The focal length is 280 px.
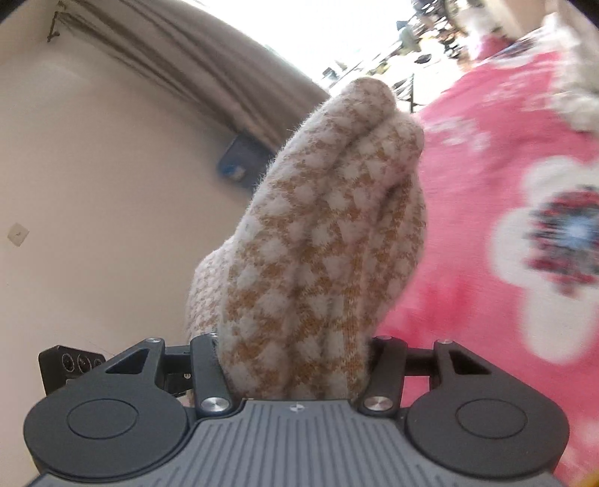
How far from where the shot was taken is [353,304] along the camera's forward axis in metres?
0.076

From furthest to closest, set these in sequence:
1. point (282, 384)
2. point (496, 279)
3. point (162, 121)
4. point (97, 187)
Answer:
point (162, 121), point (97, 187), point (496, 279), point (282, 384)

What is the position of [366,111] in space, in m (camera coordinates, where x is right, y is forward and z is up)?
(0.020, 0.077, 0.046)

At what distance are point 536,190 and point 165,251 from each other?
1.234 m

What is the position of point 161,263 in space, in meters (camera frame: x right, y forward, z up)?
(-0.592, 1.075, -0.032)

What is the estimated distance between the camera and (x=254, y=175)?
1.479m

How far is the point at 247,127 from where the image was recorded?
1.369 meters

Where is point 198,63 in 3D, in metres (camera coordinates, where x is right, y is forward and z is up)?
(-0.519, 1.084, 0.968)

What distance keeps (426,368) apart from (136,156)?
1.445 meters

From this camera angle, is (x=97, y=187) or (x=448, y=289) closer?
(x=448, y=289)

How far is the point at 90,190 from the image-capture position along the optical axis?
920 mm

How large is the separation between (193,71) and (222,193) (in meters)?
0.689

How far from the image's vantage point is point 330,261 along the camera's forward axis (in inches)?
2.93

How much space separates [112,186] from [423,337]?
1.275 metres

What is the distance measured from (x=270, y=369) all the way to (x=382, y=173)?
65mm

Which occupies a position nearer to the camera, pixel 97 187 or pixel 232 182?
pixel 97 187

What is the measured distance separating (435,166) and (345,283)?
0.469 m

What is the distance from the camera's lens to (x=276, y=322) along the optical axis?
7.0cm

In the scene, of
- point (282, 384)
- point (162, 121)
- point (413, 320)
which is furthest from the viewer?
point (162, 121)

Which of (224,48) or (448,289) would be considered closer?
(448,289)

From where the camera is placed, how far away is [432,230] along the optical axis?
396 mm

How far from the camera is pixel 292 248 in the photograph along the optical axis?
72 millimetres

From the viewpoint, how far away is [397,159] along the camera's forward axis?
0.263 feet
